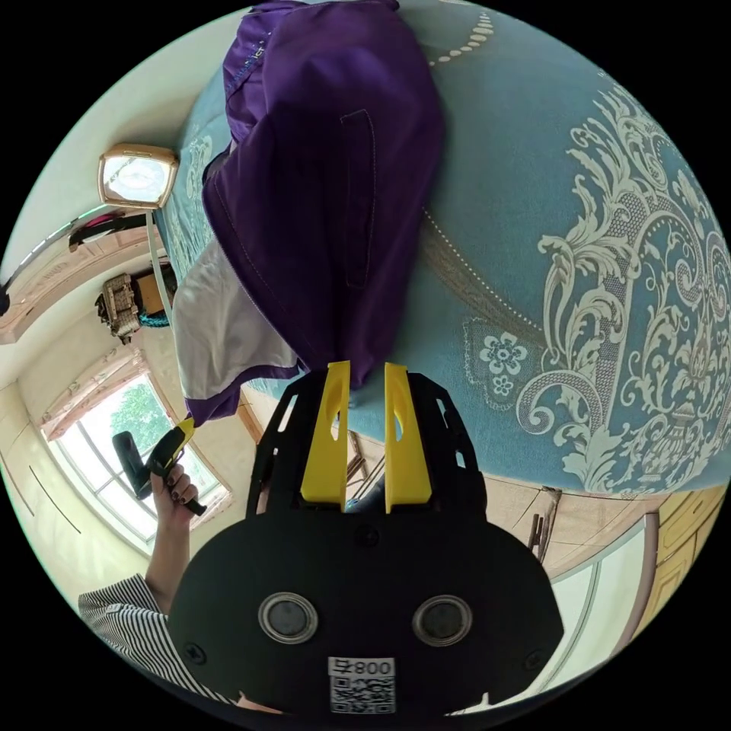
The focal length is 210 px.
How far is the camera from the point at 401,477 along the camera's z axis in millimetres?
65

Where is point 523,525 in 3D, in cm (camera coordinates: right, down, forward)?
(89.2, 86.2, 79.5)

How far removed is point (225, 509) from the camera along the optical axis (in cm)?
254.7

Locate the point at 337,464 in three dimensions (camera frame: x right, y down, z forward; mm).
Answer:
(-9, 32, 68)

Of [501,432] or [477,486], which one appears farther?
[501,432]

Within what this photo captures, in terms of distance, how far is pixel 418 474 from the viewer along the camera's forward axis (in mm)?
66

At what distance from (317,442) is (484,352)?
0.481ft

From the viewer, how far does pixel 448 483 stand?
0.204 feet

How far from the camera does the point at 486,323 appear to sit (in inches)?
5.74

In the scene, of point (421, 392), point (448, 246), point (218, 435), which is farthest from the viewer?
point (218, 435)

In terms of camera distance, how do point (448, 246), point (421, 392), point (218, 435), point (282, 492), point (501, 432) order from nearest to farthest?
1. point (282, 492)
2. point (421, 392)
3. point (448, 246)
4. point (501, 432)
5. point (218, 435)

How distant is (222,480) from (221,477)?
2.27 inches

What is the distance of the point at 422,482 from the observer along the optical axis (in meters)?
0.063

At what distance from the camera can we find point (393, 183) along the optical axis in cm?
12.4

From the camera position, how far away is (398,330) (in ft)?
0.646

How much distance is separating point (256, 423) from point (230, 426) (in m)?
0.399

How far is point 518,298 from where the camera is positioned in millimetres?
123

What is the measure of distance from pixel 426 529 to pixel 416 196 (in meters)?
0.188

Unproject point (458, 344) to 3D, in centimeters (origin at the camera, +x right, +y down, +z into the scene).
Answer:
(8.0, -2.2, 16.8)

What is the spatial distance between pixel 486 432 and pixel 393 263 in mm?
177

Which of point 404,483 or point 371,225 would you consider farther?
point 371,225

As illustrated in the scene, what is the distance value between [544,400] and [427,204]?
0.180 metres

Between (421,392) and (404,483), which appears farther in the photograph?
(421,392)
